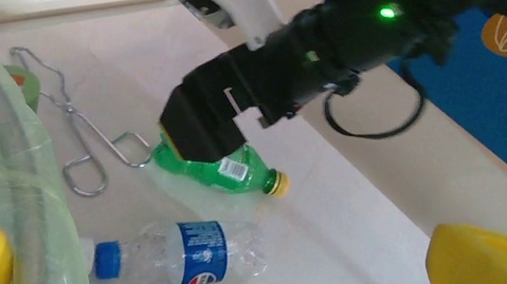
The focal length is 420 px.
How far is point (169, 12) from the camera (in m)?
0.744
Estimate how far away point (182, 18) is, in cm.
74.5
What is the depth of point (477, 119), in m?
0.564
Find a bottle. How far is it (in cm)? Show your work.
Position in the image: (171, 257)
Edge pixels: (94, 265), (262, 244)
Size in pixels = sqrt((262 - 94)^2 + (265 - 244)^2) = 169 px
Actual size ≈ 15.5 cm
Distance = focal length * actual size / size in pixels = 420 * 15.5 / 169 = 38.5 cm
